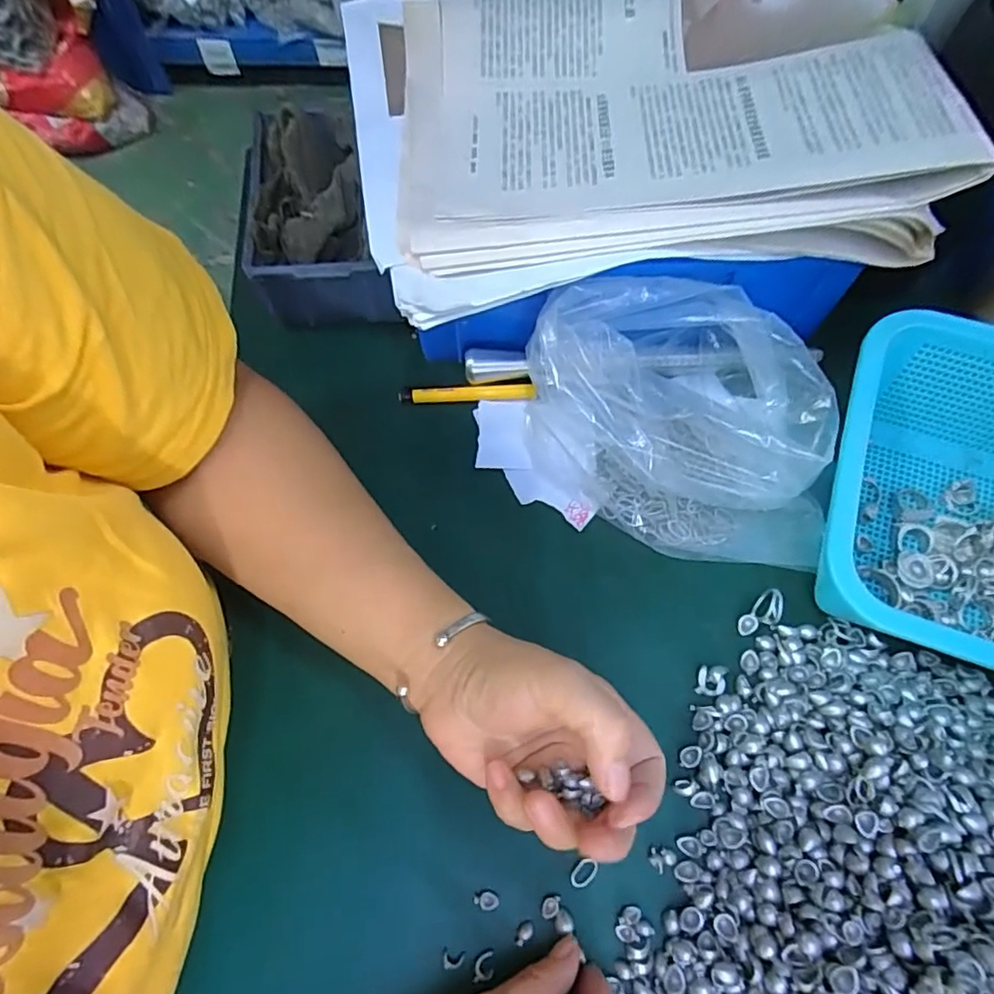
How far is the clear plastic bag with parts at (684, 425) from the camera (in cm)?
33.2
